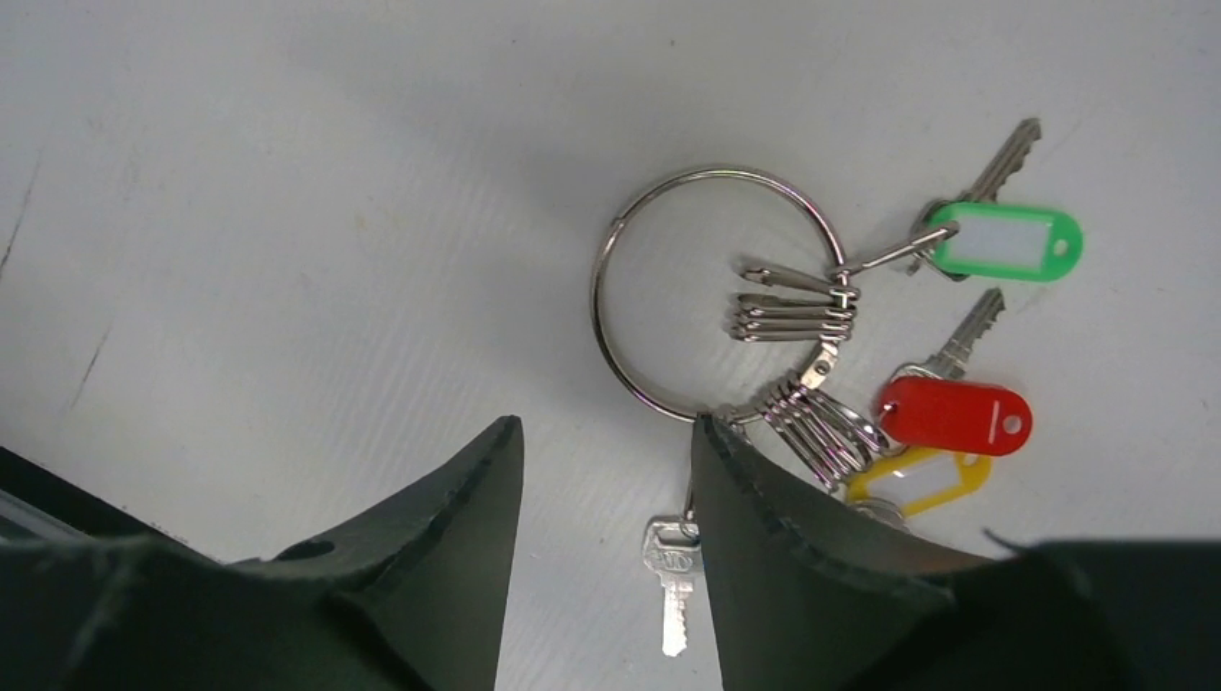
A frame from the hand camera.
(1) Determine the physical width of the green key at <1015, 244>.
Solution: 22 millimetres
